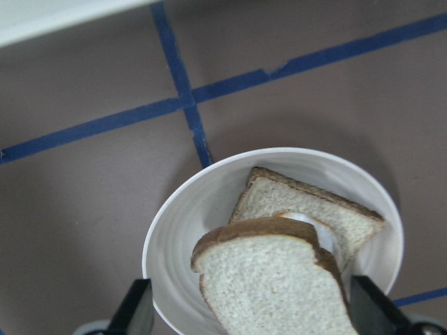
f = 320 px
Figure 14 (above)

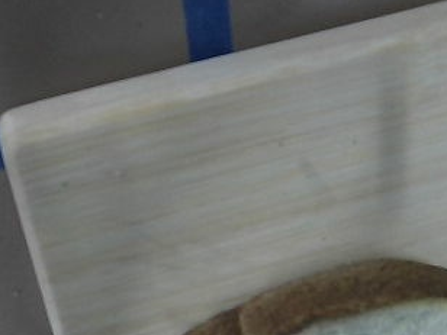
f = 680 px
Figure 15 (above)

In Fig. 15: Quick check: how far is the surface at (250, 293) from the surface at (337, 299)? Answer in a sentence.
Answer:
The Euclidean distance from the surface at (250, 293) to the surface at (337, 299) measures 2.0 cm.
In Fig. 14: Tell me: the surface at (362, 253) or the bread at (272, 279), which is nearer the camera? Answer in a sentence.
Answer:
Out of the surface at (362, 253) and the bread at (272, 279), closest to the camera is the bread at (272, 279).
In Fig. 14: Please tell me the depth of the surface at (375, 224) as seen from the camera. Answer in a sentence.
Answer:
The surface at (375, 224) sits 23.9 cm from the camera.
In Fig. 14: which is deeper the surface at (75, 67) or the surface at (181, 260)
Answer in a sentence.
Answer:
From the camera's viewpoint, the farther of the surface at (75, 67) and the surface at (181, 260) is the surface at (181, 260).
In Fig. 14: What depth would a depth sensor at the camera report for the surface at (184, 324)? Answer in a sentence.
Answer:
Seen from the camera, the surface at (184, 324) lies at a depth of 27.4 cm.
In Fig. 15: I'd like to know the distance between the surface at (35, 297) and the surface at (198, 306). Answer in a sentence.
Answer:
The distance separating the surface at (35, 297) and the surface at (198, 306) is roughly 4.0 cm.
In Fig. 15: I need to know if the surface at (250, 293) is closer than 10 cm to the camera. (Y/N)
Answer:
N.
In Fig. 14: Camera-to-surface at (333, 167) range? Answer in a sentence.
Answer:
The z-distance from the camera to the surface at (333, 167) is 22.0 cm.
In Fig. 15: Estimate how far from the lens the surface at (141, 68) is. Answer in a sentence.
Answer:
The surface at (141, 68) appears at a camera distance of 14.4 cm.
